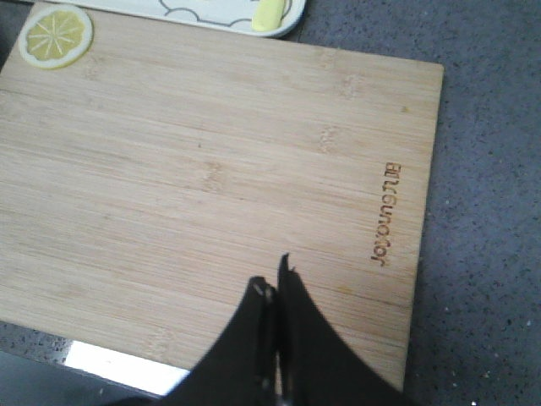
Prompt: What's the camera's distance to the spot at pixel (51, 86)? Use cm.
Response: 31.8 cm.

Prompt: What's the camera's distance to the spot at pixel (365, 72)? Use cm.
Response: 30.5 cm.

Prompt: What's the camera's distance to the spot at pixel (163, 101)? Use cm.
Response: 30.8 cm.

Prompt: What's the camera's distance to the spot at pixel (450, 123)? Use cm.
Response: 30.7 cm.

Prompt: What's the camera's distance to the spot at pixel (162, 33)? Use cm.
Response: 32.8 cm.

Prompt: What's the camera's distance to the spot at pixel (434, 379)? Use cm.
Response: 25.1 cm.

